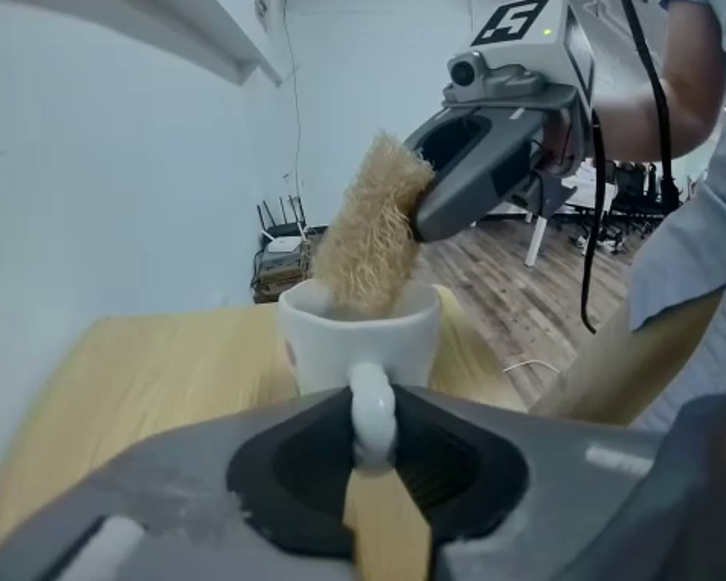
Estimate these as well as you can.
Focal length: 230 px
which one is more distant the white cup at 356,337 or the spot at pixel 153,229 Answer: spot at pixel 153,229
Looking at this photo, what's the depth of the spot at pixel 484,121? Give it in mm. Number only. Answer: 105
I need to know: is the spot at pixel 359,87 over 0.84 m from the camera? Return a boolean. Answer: True
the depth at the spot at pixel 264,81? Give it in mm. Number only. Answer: 1118
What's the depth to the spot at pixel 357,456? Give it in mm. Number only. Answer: 91
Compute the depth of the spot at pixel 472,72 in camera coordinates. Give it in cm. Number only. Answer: 10.2
